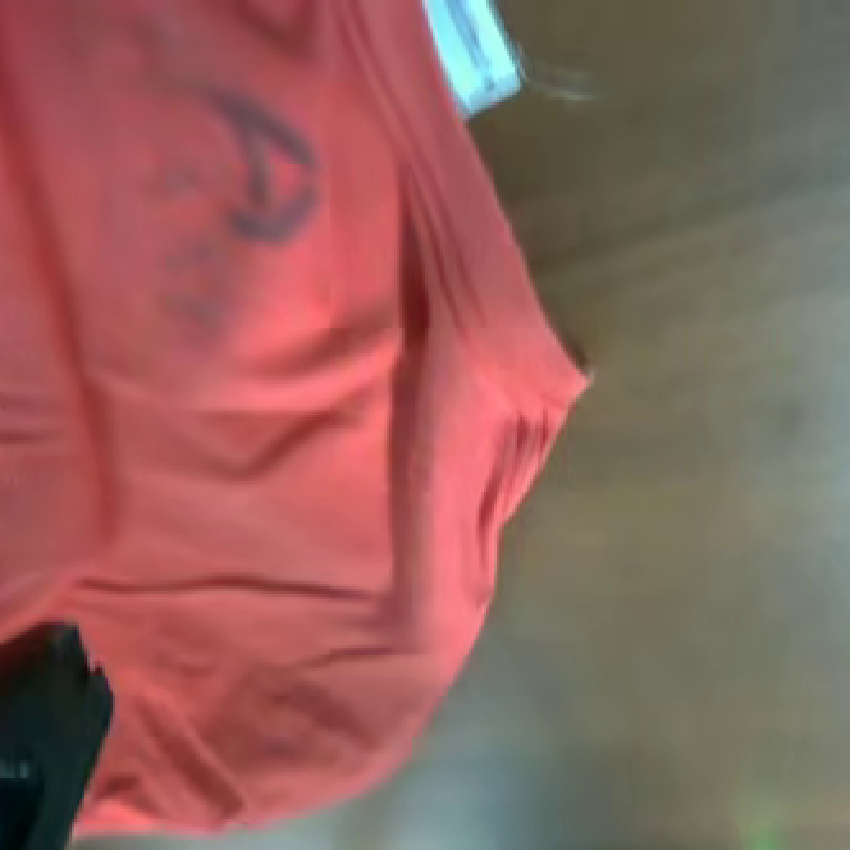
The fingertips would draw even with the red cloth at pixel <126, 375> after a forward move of 18 cm.
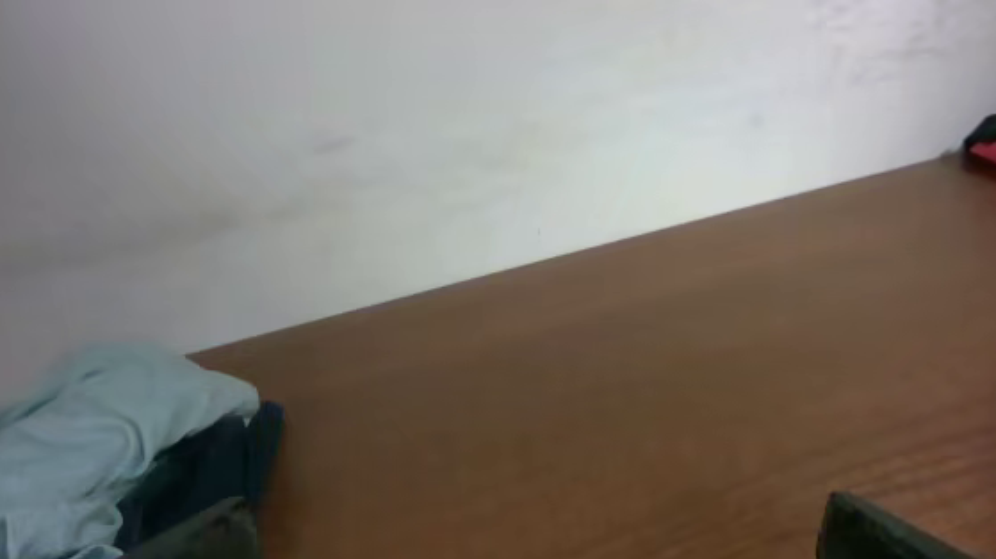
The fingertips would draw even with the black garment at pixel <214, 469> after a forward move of 20 cm.
